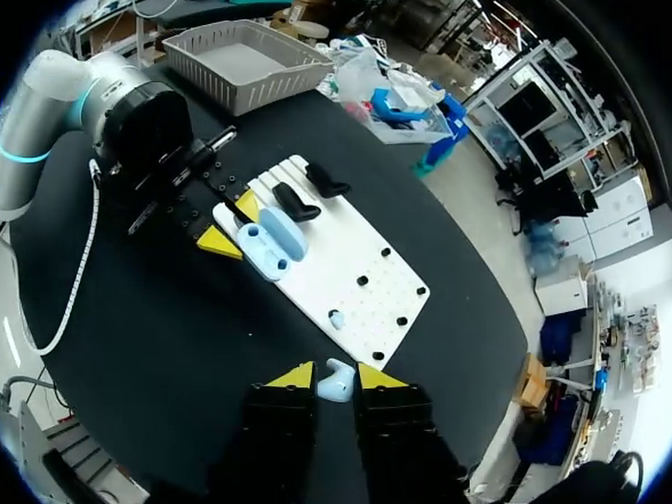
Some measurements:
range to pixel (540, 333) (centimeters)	182.5
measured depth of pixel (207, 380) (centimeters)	21.5
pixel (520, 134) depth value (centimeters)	188.4
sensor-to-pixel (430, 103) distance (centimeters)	78.7
